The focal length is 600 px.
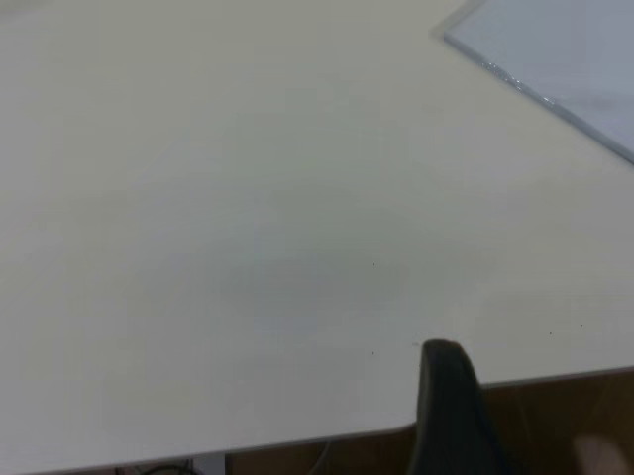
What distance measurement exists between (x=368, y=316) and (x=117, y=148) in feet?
0.909

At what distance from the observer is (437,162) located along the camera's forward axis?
549mm

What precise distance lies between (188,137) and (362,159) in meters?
0.162

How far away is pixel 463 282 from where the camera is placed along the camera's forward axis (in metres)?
0.499

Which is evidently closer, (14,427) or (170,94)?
(14,427)

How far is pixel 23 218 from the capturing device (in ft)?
1.736

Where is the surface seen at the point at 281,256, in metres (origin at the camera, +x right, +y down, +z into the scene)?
(-0.035, 0.010, 0.510)

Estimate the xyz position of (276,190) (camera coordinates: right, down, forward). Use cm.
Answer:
(-4.2, -4.8, 53.9)

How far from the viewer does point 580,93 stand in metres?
0.578

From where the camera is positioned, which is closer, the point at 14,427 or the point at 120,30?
the point at 14,427

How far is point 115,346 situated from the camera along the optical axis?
47.8 cm

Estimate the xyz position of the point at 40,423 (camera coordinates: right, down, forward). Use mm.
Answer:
(-210, 132, 454)

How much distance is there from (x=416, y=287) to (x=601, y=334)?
14.7 centimetres

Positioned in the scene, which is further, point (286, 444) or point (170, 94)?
point (170, 94)

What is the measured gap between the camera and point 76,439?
44.8 centimetres

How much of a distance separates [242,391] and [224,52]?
1.111 ft

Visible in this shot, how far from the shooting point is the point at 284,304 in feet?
1.613

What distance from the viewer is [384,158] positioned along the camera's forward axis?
552mm

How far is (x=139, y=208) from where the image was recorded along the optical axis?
53.2 centimetres

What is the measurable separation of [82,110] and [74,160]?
0.057 meters

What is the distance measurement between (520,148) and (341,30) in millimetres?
217
